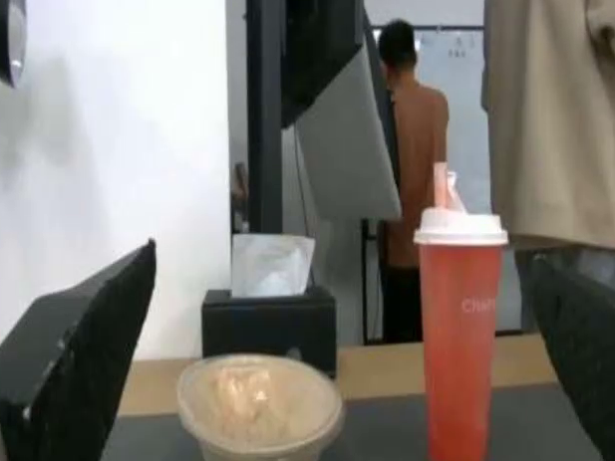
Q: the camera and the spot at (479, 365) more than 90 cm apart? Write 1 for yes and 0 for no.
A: 0
